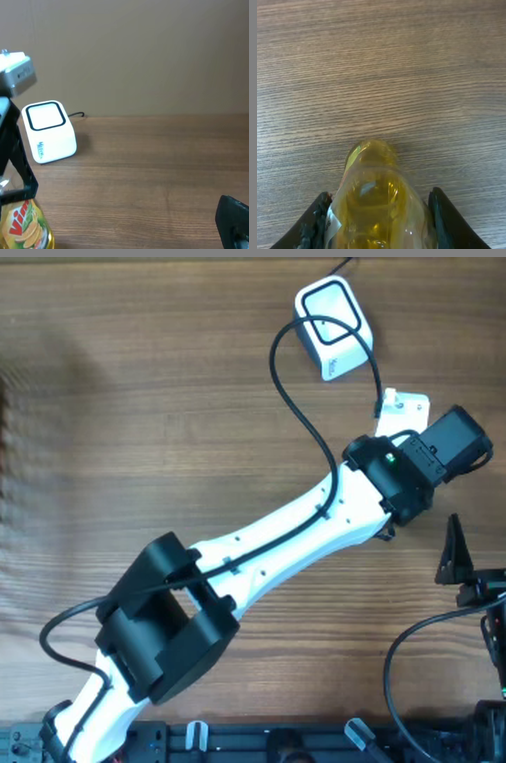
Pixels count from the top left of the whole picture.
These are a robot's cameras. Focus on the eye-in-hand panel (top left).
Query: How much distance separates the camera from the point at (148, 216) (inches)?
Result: The point at (148, 216) sits about 12.7 in away.
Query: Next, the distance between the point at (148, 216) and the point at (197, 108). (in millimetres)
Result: roughly 385 mm
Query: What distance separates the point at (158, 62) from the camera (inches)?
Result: Depth: 22.4 in.
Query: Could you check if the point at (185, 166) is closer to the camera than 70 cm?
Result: Yep.
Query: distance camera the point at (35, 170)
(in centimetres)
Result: It's 42.0 cm away.
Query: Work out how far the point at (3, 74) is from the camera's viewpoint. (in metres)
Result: About 0.153 m from the camera.
